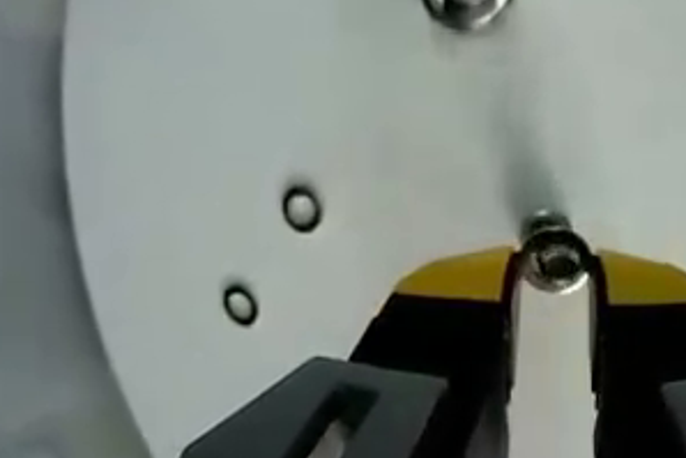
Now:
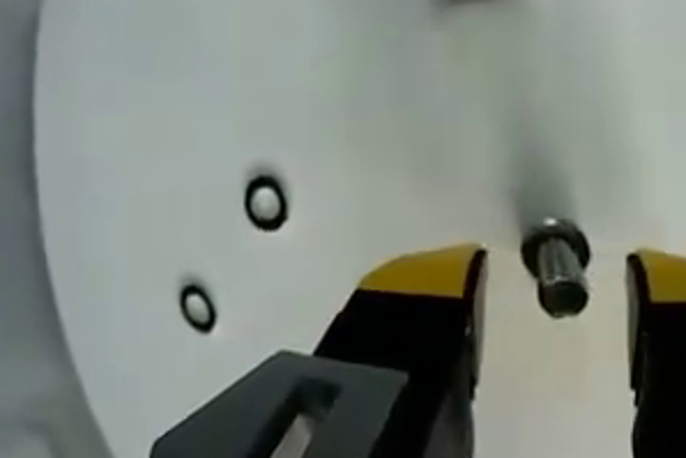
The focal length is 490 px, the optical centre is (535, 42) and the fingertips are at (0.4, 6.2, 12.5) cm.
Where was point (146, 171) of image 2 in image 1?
[183, 185]
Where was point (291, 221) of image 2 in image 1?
[325, 223]
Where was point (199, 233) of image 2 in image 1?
[237, 238]
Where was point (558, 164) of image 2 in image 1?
[552, 173]
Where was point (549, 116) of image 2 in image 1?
[543, 130]
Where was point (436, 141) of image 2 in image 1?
[448, 154]
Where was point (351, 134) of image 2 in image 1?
[374, 148]
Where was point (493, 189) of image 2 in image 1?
[499, 196]
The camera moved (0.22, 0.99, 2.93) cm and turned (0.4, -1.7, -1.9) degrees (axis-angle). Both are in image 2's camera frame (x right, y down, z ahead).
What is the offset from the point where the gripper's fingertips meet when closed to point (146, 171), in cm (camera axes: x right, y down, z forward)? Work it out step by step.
In image 1: (183, 185)
Lens distortion: too large to triangulate
Depth: about 14.2 cm
Right of the camera: about -15.3 cm
Down from the camera: about 5.1 cm
Offset = (right, down, depth) - fingertips = (-15.3, 5.1, 14.2) - (0.4, 6.2, 12.5) = (-15.7, -1.1, 1.7) cm
Between the fingers? no
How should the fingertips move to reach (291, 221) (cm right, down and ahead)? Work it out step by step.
In image 1: (325, 223)
Lens distortion: too large to triangulate
Depth: about 13.9 cm
Right of the camera: about -8.0 cm
Down from the camera: about 5.9 cm
Offset = (right, down, depth) - fingertips = (-8.0, 5.9, 13.9) - (0.4, 6.2, 12.5) = (-8.4, -0.3, 1.4) cm
Between the fingers? no
